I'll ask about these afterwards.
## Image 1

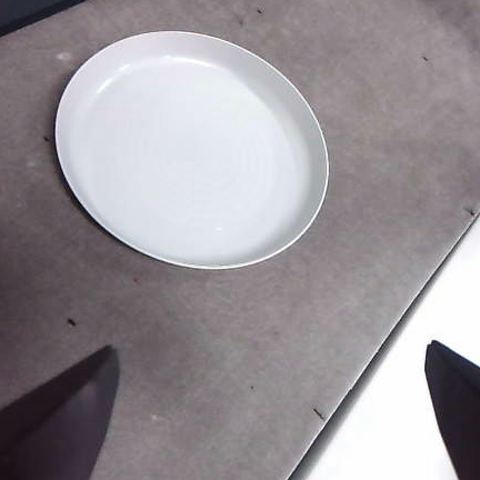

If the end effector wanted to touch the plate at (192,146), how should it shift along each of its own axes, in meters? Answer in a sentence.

Using the gripper's own axes, the move from the fingertips to the plate at (192,146) is 0.059 meters left, 0.005 meters up and 0.253 meters forward.

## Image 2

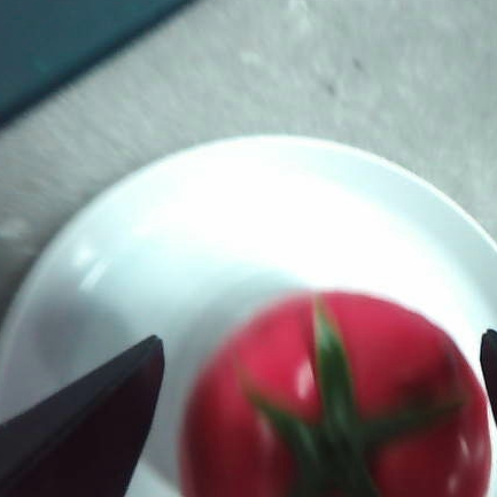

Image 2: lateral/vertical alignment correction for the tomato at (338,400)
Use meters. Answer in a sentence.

Aiming the tool tip at the tomato at (338,400) without moving forward requires 0.002 meters right and 0.011 meters down.

